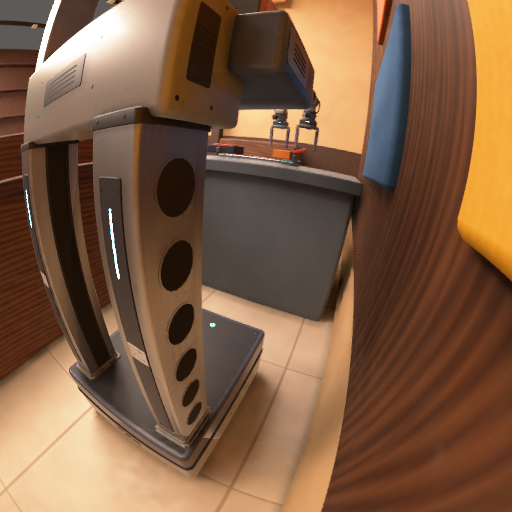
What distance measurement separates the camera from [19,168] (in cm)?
61.4

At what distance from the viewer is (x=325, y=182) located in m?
0.982

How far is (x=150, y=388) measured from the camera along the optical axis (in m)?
0.329

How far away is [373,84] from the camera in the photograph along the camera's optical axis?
1.014 m

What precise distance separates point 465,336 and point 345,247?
6.903 ft

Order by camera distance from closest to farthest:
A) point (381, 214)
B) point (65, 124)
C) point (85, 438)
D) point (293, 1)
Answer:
point (65, 124) < point (381, 214) < point (85, 438) < point (293, 1)

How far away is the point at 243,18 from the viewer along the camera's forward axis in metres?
0.176

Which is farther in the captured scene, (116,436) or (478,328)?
(116,436)

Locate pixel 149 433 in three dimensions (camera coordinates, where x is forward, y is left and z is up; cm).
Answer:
(42.9, 26.7, -44.5)

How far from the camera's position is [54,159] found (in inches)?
12.66

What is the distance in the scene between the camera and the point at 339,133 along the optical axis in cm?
210.2

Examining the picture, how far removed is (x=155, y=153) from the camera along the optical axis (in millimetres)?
192

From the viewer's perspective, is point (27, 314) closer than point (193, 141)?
No

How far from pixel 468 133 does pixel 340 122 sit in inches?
95.63

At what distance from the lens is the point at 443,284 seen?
5.51 inches

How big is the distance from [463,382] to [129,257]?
28.8cm

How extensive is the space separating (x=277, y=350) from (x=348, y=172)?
73.91 inches

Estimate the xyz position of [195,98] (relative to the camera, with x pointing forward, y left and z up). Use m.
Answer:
(0.187, 0.059, 0.152)

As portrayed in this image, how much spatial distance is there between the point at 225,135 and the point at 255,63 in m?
2.680

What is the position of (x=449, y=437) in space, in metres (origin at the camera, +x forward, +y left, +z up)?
(0.066, -0.101, -0.095)

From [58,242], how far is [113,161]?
0.363m

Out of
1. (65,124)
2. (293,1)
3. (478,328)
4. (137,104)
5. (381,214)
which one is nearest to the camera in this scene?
(478,328)
